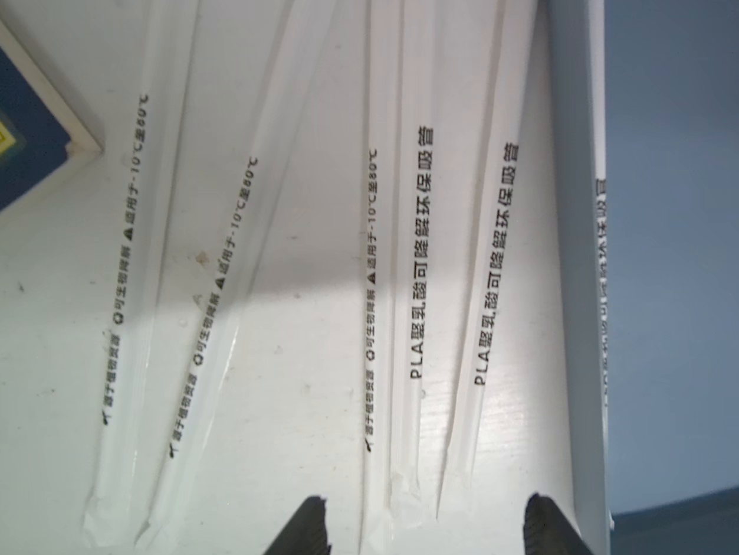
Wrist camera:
How far apart are the spot at <182, 451> and the spot at <98, 30> in real space, point to point (cm)?
14.2 cm

How far apart are the spot at <173, 257> and the spot at <222, 49> in real space, point to point (cm)?
7.0 cm

How far apart are the spot at <269, 470> and the spot at <321, 287> in real space, point to point (cm)?
7.6 cm

What's the depth of the spot at <321, 287> in this frame (cm)?
15.9 cm

how far away is the spot at <173, 257> from the camera in this shot
Use cm.
15.9 cm

The spot at <246, 552> closer than the spot at <98, 30>? Answer yes or no.
no

The spot at <182, 451> is how far from the camera (cm)?
17.2 cm

camera to the spot at <269, 470> distance pls
Use cm.
17.2 cm

